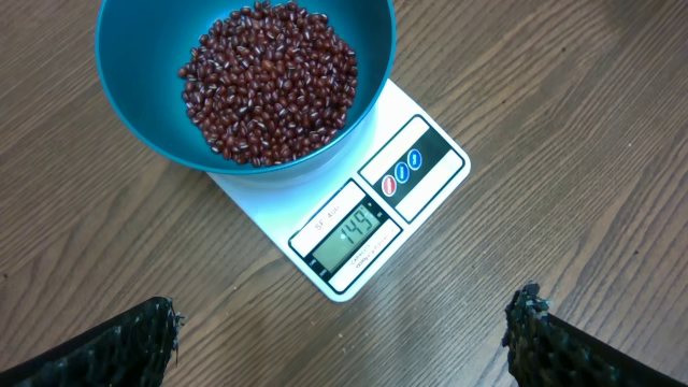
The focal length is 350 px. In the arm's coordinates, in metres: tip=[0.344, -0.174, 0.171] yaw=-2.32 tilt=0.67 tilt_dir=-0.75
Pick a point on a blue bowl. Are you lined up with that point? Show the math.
Blue bowl: pixel (148, 30)
Spot straight below the gripper: (343, 287)
Gap right in the picture ≈ -0.129 m
Gap up in the picture ≈ 0.163 m
Picture right, in the arm's axes = (cos(yaw), sin(yaw)) = (cos(-2.32), sin(-2.32)) = (-0.681, -0.732)
Picture up, in the arm's axes = (-sin(yaw), cos(yaw)) = (0.732, -0.681)
Move = gap right × picture right + gap up × picture up = -0.129 × (-0.681, -0.732) + 0.163 × (0.732, -0.681) = (0.207, -0.017) m
Target = tip + move = (0.344, -0.174) + (0.207, -0.017) = (0.551, -0.191) m
Length of the move = √(0.207² + (-0.017)²) = 0.208 m
Lined up (within 0.02 m)? 0.208 ≥ 0.02, so no
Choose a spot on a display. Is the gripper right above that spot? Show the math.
Display: pixel (359, 225)
Spot straight below the gripper: (343, 287)
Gap right in the picture ≈ 0.011 m
Gap up in the picture ≈ 0.046 m
Picture right, in the arm's axes = (cos(yaw), sin(yaw)) = (cos(-2.32), sin(-2.32)) = (-0.681, -0.732)
Picture up, in the arm's axes = (-sin(yaw), cos(yaw)) = (0.732, -0.681)
Move = gap right × picture right + gap up × picture up = 0.011 × (-0.681, -0.732) + 0.046 × (0.732, -0.681) = (0.026, -0.039) m
Target = tip + move = (0.344, -0.174) + (0.026, -0.039) = (0.370, -0.213) m
Length of the move = √(0.026² + (-0.039)²) = 0.047 m
Lined up (within 0.02 m)? 0.047 ≥ 0.02, so no
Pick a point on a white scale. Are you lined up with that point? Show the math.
White scale: pixel (342, 205)
Spot straight below the gripper: (343, 287)
Gap right in the picture ≈ -0.002 m
Gap up in the picture ≈ 0.060 m
Picture right, in the arm's axes = (cos(yaw), sin(yaw)) = (cos(-2.32), sin(-2.32)) = (-0.681, -0.732)
Picture up, in the arm's axes = (-sin(yaw), cos(yaw)) = (0.732, -0.681)
Move = gap right × picture right + gap up × picture up = -0.002 × (-0.681, -0.732) + 0.060 × (0.732, -0.681) = (0.045, -0.039) m
Target = tip + move = (0.344, -0.174) + (0.045, -0.039) = (0.389, -0.213) m
Length of the move = √(0.045² + (-0.039)²) = 0.060 m
Lined up (within 0.02 m)? 0.060 ≥ 0.02, so no
